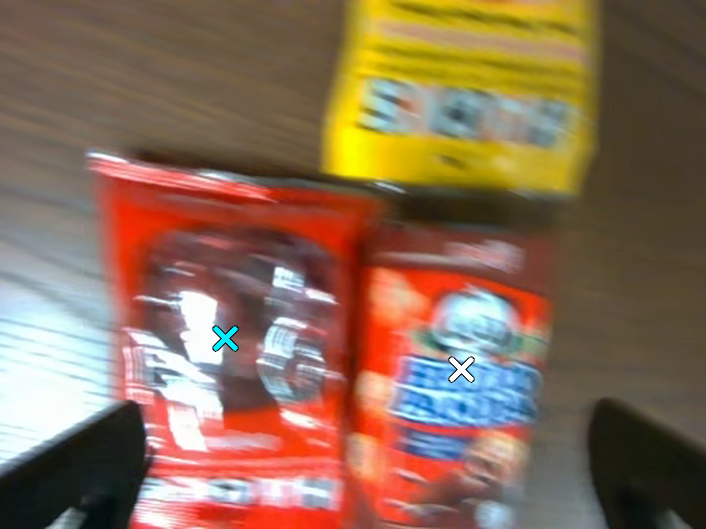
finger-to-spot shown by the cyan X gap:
10.7 centimeters
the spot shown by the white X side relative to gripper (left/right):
right
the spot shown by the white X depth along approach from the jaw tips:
8.6 centimeters
